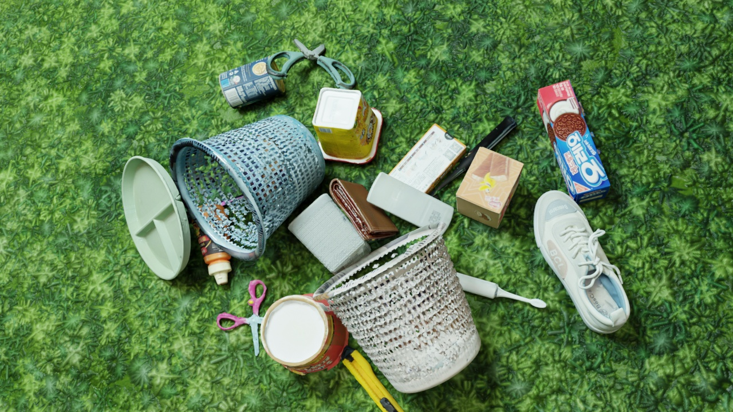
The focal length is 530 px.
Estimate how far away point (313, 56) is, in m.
1.010
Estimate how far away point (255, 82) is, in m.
1.010
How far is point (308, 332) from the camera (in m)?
0.804
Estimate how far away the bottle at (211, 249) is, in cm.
96.9
